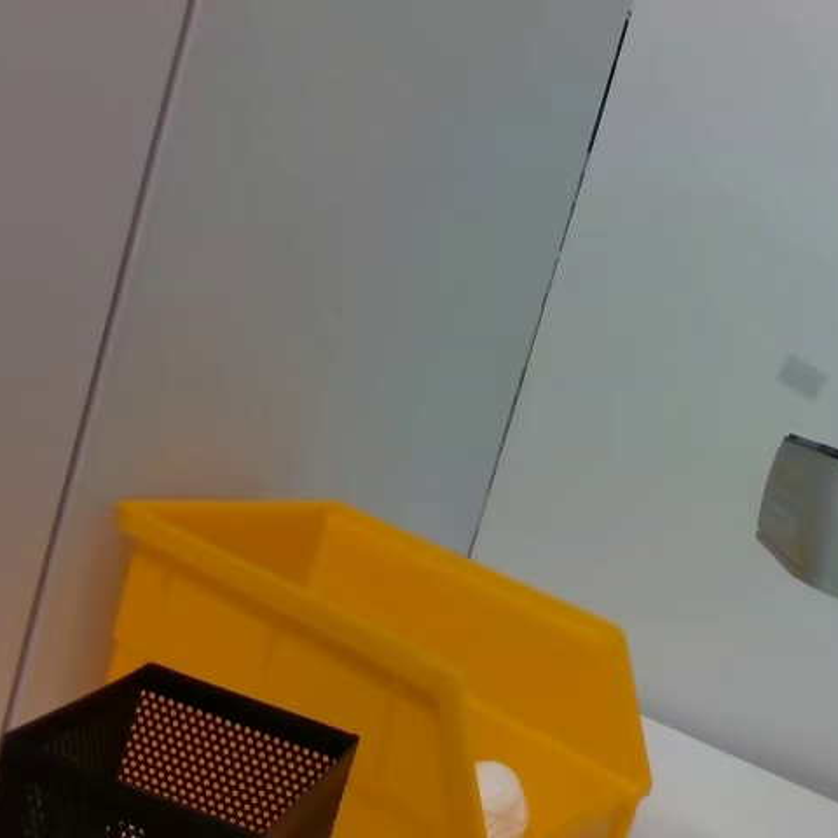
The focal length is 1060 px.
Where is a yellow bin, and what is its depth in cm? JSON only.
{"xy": [313, 610], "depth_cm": 40.7}
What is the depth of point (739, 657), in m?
0.767
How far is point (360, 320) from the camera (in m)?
0.593
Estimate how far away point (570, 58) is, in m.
0.718
